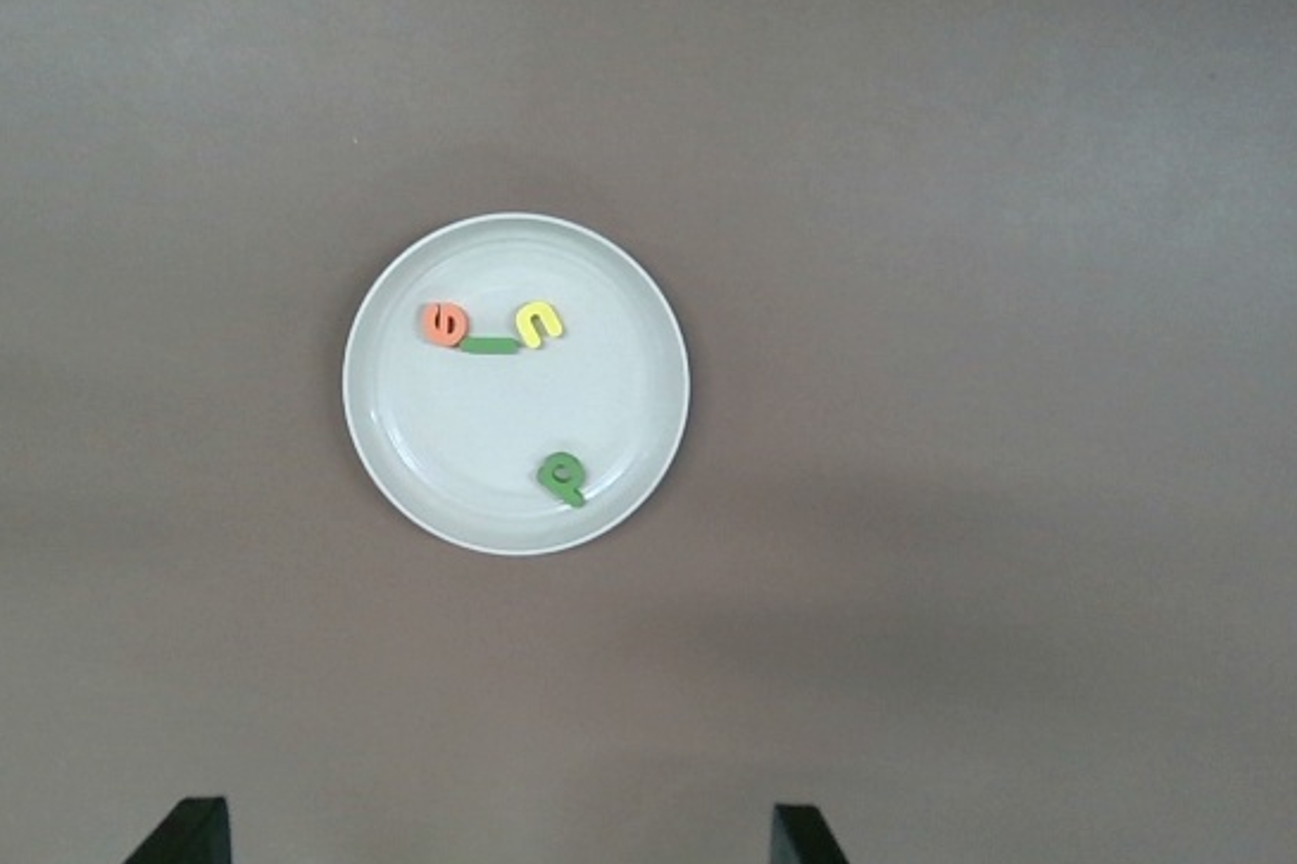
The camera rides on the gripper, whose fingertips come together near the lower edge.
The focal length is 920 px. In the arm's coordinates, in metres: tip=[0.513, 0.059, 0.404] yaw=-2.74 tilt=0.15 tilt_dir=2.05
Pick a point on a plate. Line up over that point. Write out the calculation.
Plate: at (519, 451)
Spot straight below the gripper: (537, 414)
Offset right in the picture ≈ -0.012 m
Offset up in the picture ≈ -0.022 m
Picture right, in the arm's axes = (cos(yaw), sin(yaw)) = (cos(-2.74), sin(-2.74)) = (-0.920, -0.391)
Picture up, in the arm's axes = (-sin(yaw), cos(yaw)) = (0.391, -0.920)
Move = offset right × picture right + offset up × picture up = -0.012 × (-0.920, -0.391) + (-0.022) × (0.391, -0.920) = (0.002, 0.025) m
Goal = tip + move = (0.513, 0.059) + (0.002, 0.025) = (0.515, 0.084) m
Length of the move = √(0.002² + 0.025²) = 0.025 m
Lined up to begin with (within 0.02 m)? 0.025 ≥ 0.02, so no
